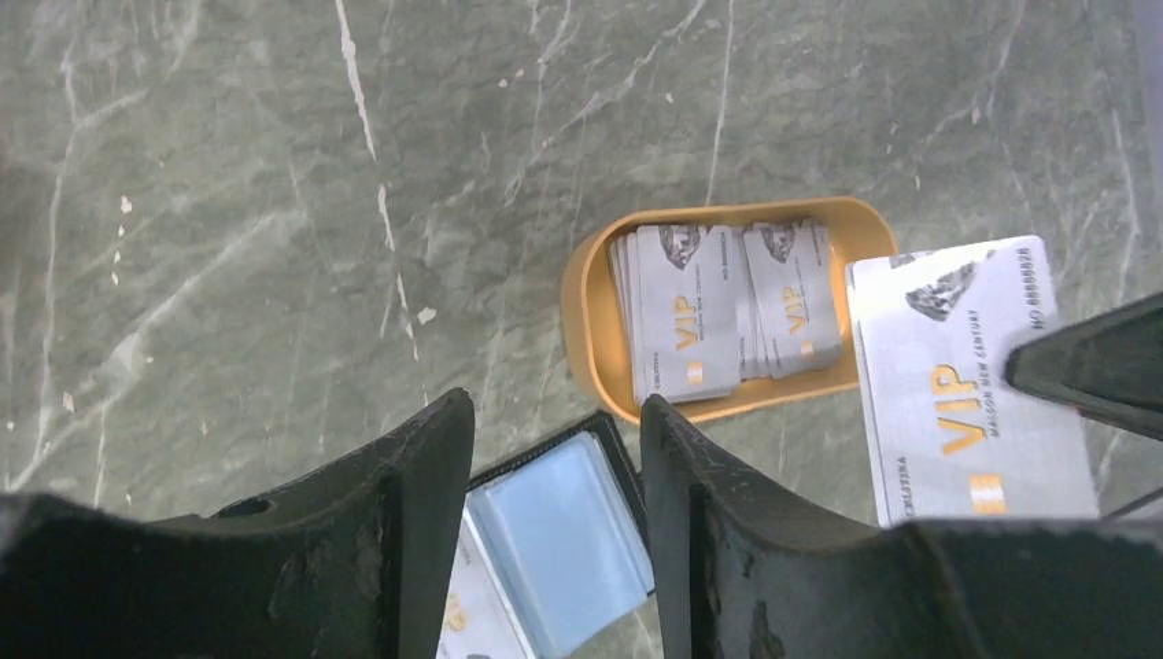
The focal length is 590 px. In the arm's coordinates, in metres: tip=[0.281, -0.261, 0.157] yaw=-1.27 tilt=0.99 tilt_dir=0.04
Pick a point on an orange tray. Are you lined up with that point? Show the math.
Orange tray: pixel (861, 239)
Going straight down, the gripper lands at: (453, 382)
Gap right in the picture ≈ 0.225 m
Gap up in the picture ≈ 0.083 m
Picture right, in the arm's axes = (cos(yaw), sin(yaw)) = (cos(-1.27), sin(-1.27)) = (0.296, -0.955)
Picture up, in the arm's axes = (-sin(yaw), cos(yaw)) = (0.955, 0.296)
Move = gap right * picture right + gap up * picture up = 0.225 * (0.296, -0.955) + 0.083 * (0.955, 0.296) = (0.146, -0.190) m
Target = tip + move = (0.281, -0.261) + (0.146, -0.190) = (0.427, -0.451) m
Length of the move = sqrt(0.146^2 + (-0.190)^2) = 0.240 m
Lined up (within 0.02 m)? 0.240 >= 0.02, so no
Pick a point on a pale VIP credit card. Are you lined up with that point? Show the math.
Pale VIP credit card: pixel (975, 446)
Going straight down, the gripper lands at: (453, 382)
Gap right in the picture ≈ 0.125 m
Gap up in the picture ≈ -0.014 m
Picture right, in the arm's axes = (cos(yaw), sin(yaw)) = (cos(-1.27), sin(-1.27)) = (0.296, -0.955)
Picture up, in the arm's axes = (-sin(yaw), cos(yaw)) = (0.955, 0.296)
Move = gap right * picture right + gap up * picture up = 0.125 * (0.296, -0.955) + (-0.014) * (0.955, 0.296) = (0.024, -0.124) m
Target = tip + move = (0.281, -0.261) + (0.024, -0.124) = (0.305, -0.385) m
Length of the move = sqrt(0.024^2 + (-0.124)^2) = 0.126 m
Lined up (within 0.02 m)? 0.126 >= 0.02, so no
